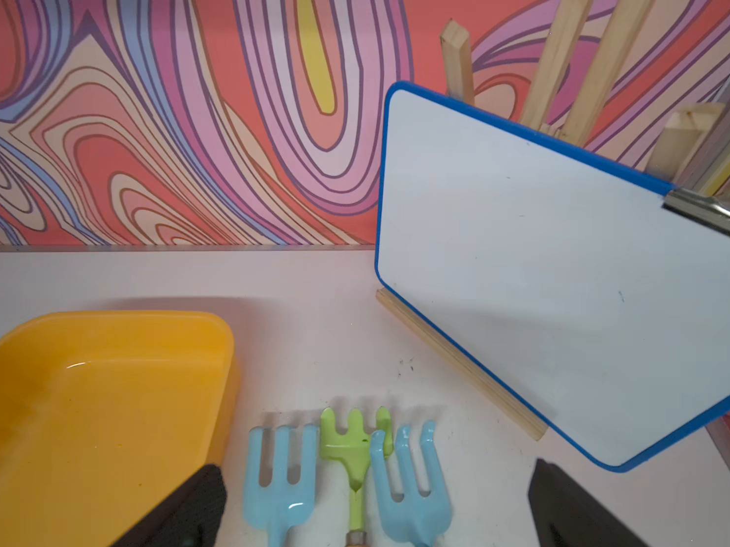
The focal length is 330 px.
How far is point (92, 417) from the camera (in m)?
0.352
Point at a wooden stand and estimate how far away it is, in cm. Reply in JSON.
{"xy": [462, 367], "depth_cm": 33.9}
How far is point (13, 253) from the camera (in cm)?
50.9
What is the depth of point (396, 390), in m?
0.369
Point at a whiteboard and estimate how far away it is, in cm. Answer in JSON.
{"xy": [589, 280], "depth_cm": 21.9}
